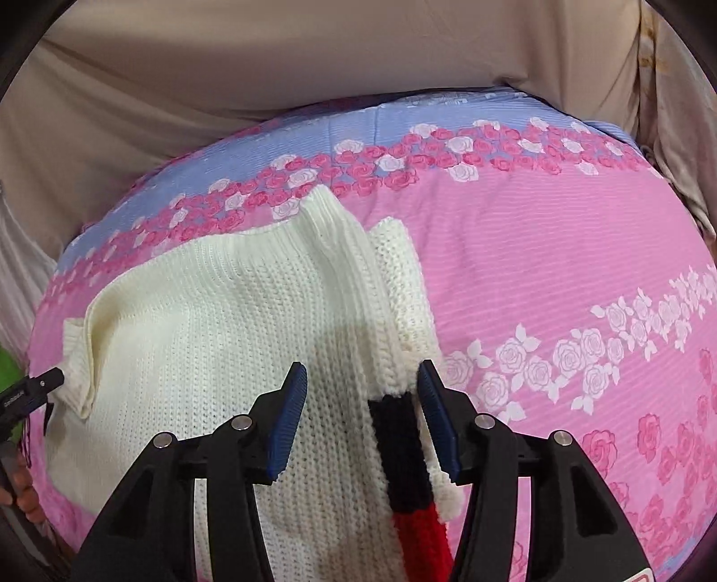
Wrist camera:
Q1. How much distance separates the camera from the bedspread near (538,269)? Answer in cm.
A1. 18.2 cm.

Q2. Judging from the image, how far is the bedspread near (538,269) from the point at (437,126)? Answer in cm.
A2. 24.7 cm.

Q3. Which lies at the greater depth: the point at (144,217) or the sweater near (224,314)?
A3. The point at (144,217).

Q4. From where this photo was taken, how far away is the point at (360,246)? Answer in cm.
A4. 15.2 cm.

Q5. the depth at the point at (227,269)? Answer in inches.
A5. 6.6 in.

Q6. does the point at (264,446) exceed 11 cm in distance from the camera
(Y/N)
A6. N.

